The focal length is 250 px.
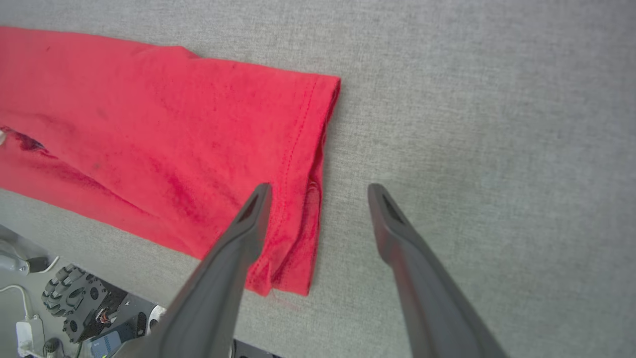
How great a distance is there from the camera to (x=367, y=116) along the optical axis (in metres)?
0.140

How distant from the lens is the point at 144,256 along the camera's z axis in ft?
0.627

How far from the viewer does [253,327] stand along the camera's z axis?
0.547 ft

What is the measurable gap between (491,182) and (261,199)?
0.119 meters

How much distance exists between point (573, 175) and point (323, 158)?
0.131 metres

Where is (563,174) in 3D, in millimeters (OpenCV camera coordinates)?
(127, 0, 119)

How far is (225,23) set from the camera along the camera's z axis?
0.526 feet

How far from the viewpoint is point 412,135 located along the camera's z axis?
0.134 m

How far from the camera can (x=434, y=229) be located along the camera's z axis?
0.133m

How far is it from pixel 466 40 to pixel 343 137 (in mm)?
84

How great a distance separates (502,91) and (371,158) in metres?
0.076

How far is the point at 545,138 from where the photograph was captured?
120 millimetres

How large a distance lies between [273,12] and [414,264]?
16.3 cm

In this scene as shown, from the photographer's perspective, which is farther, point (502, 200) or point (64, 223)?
point (64, 223)

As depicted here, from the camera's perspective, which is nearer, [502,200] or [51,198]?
[502,200]

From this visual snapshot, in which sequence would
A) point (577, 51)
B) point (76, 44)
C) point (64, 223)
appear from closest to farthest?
point (577, 51), point (76, 44), point (64, 223)

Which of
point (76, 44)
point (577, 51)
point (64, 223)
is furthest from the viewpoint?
point (64, 223)

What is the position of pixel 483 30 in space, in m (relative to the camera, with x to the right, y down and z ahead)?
(0.090, -0.077, 0.127)

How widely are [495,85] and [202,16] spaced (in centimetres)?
18.8

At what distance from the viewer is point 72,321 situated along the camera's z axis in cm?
47.4

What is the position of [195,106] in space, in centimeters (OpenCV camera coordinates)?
(-7.7, -4.4, 15.4)

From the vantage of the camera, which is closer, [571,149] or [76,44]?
[571,149]

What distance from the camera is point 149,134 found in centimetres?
16.5
